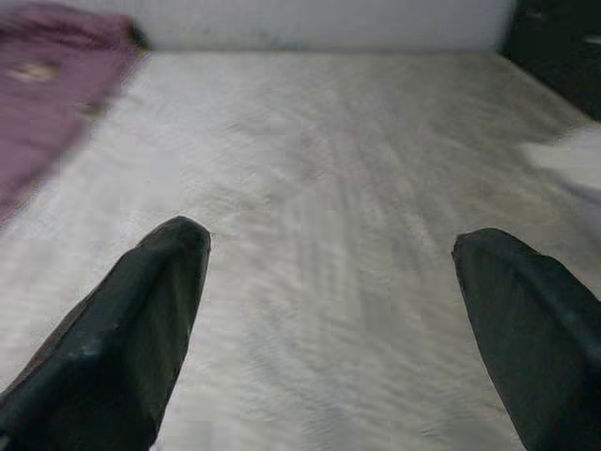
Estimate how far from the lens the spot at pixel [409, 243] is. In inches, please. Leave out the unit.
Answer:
25.3
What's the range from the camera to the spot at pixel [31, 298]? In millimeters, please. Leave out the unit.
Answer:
552
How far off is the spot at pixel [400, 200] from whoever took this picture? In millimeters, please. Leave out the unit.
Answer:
731
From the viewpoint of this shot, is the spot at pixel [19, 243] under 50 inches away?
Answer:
Yes
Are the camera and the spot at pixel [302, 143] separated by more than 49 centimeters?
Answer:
Yes
